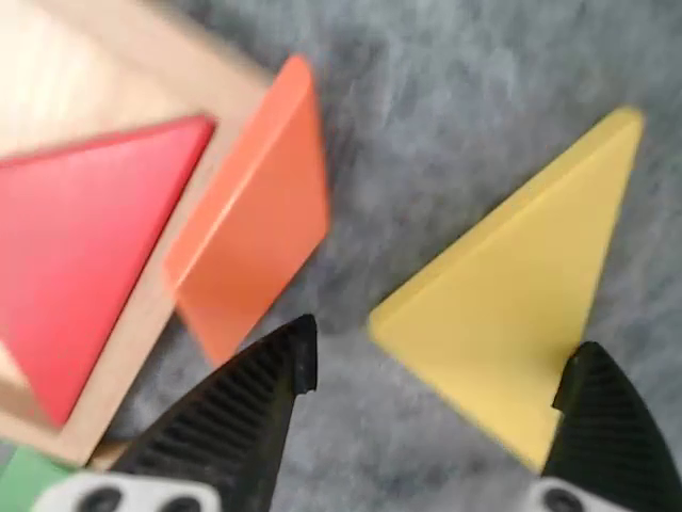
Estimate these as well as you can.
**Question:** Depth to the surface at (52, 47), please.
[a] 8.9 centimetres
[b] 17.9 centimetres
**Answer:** [a]

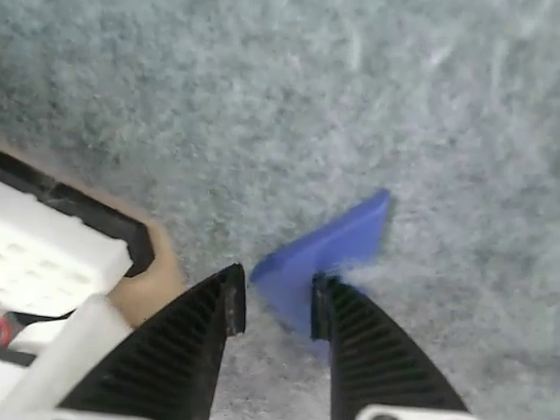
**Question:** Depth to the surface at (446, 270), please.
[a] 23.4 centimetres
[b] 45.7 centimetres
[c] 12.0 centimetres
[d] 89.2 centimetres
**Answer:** [c]

